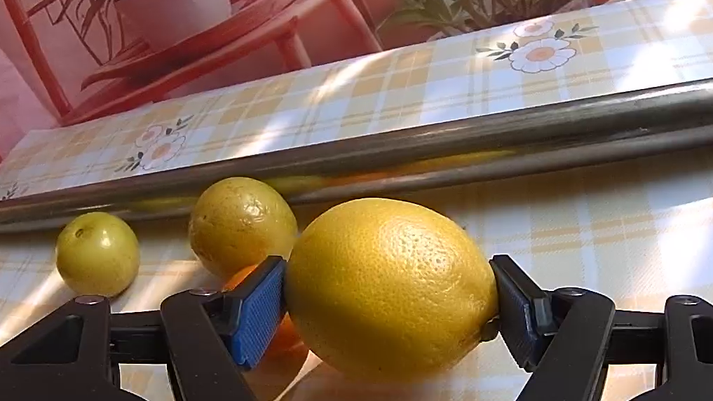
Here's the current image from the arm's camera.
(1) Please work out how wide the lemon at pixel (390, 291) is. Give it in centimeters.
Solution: 5.3 cm
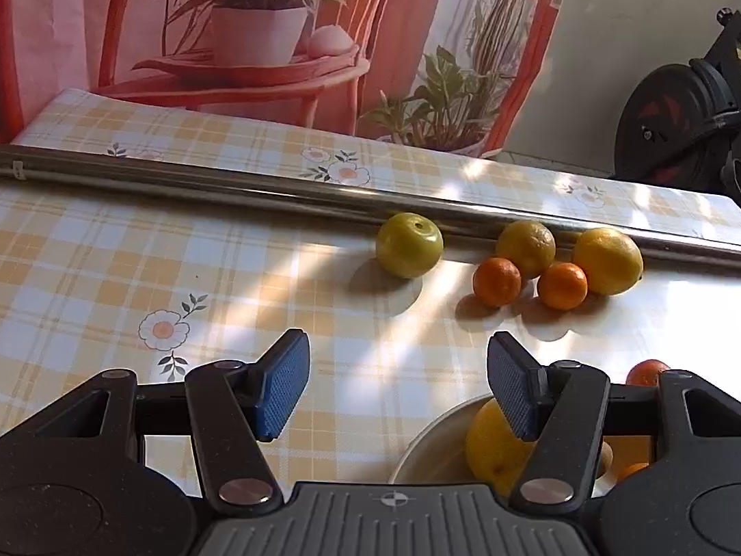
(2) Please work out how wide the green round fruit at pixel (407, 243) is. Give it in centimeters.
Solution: 4.5 cm
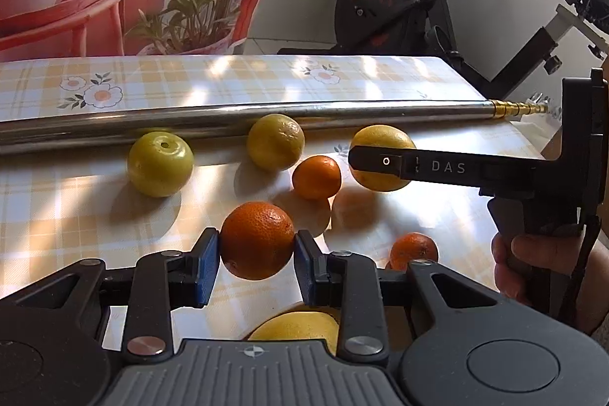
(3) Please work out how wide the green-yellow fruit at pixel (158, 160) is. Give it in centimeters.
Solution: 4.6 cm
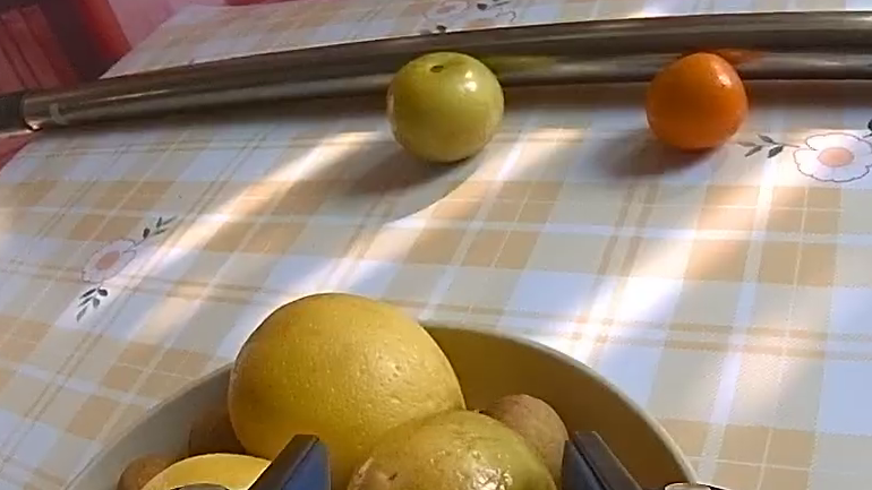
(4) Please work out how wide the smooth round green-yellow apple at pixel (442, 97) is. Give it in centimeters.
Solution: 4.6 cm
